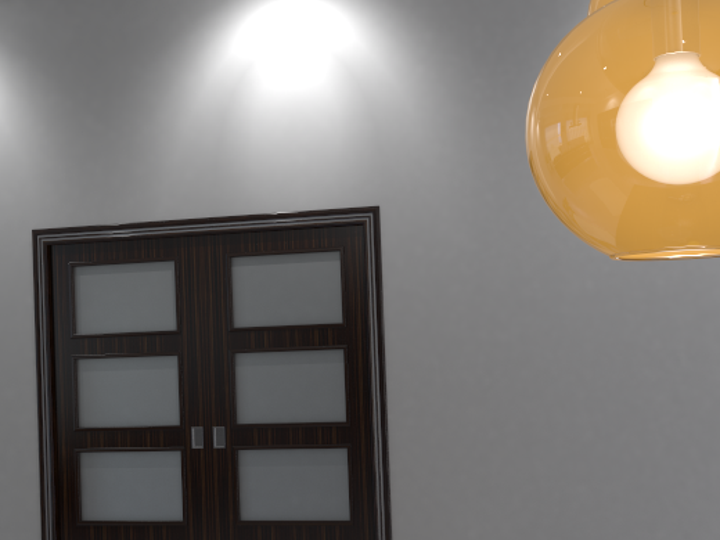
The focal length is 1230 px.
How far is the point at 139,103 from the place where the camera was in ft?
19.4

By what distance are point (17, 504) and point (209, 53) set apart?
2.38 m

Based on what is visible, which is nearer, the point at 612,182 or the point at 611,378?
the point at 612,182

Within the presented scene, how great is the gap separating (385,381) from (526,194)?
1042 mm

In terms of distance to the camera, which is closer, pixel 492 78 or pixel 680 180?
pixel 680 180

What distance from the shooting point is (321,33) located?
567 cm

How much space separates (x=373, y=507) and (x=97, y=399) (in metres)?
1.47

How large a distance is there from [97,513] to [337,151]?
209 centimetres

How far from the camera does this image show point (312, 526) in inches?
220

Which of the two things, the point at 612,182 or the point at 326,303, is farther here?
the point at 326,303

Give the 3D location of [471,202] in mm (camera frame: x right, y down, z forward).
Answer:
(494, -296, 5431)

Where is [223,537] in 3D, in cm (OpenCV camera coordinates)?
(-64, 125, 572)

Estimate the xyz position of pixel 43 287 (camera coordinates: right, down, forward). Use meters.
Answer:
(-1.54, 0.09, 6.02)

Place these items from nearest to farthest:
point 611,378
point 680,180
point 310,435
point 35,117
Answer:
point 680,180 < point 611,378 < point 310,435 < point 35,117

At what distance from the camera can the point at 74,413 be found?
5.96 metres

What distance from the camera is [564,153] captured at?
4.38 ft

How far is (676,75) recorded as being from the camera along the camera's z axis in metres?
1.26

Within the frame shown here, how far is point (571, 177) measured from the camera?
134cm

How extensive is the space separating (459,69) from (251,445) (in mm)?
1959

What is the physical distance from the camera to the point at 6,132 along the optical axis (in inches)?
241

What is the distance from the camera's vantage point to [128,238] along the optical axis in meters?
5.90

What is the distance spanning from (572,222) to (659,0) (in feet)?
0.85

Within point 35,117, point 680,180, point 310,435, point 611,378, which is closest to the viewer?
point 680,180
